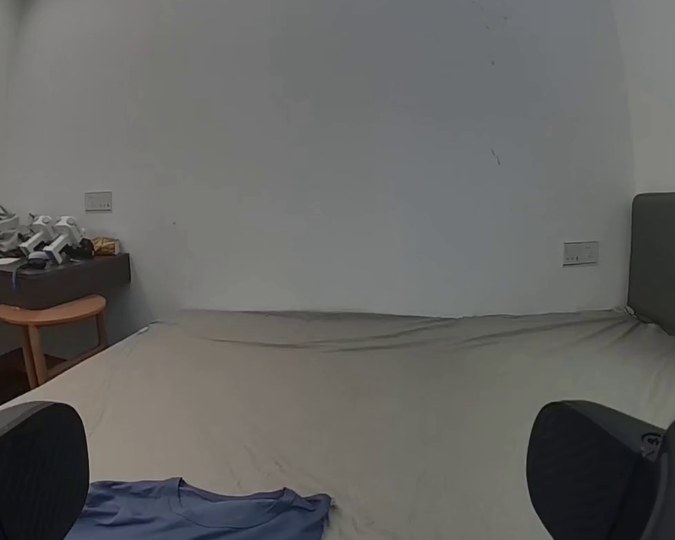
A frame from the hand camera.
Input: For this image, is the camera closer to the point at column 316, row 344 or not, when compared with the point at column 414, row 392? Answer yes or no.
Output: No
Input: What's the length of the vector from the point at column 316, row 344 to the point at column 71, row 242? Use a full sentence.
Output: As the crow flies, the point at column 316, row 344 to the point at column 71, row 242 is 1.08 m.
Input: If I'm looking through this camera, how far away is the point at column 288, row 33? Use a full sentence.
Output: The point at column 288, row 33 is at a depth of 1.42 m.
